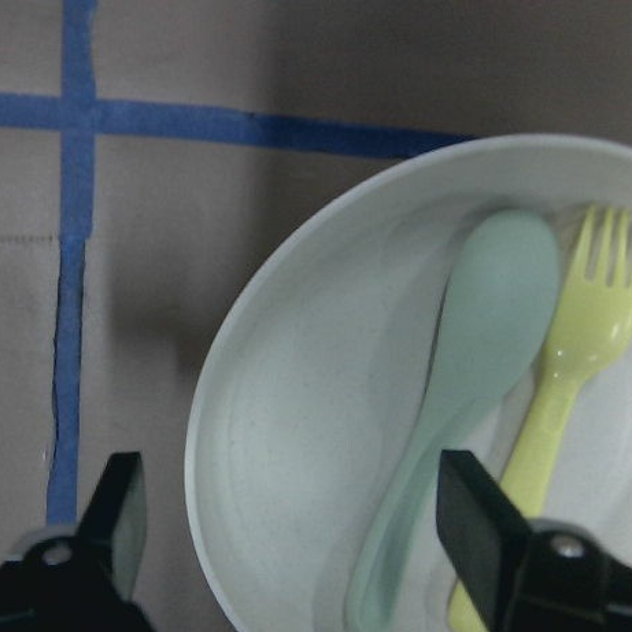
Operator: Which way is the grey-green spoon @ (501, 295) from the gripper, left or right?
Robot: right
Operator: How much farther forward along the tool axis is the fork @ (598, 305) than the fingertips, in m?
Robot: 0.052 m
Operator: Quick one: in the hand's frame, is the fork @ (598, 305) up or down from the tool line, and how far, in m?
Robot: up: 0.036 m
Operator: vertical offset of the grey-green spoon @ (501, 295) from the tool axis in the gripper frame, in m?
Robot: up: 0.039 m
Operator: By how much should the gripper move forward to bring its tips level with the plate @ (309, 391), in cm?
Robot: 6.3 cm
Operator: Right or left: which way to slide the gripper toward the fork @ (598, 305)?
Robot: right
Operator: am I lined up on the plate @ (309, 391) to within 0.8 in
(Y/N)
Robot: Y
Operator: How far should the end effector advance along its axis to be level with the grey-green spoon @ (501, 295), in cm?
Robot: 5.4 cm
